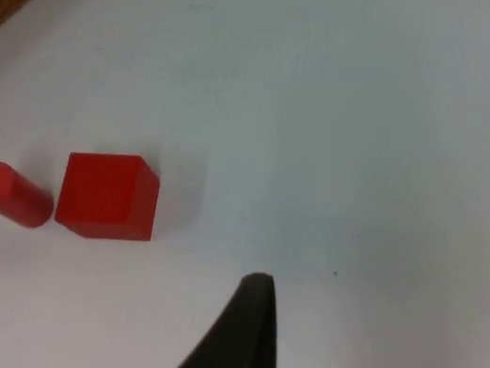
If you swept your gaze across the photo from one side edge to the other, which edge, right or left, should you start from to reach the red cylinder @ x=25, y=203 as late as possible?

right

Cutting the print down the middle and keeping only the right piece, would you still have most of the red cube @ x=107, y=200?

no

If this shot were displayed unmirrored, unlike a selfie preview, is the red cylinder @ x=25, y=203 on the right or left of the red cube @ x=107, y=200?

left

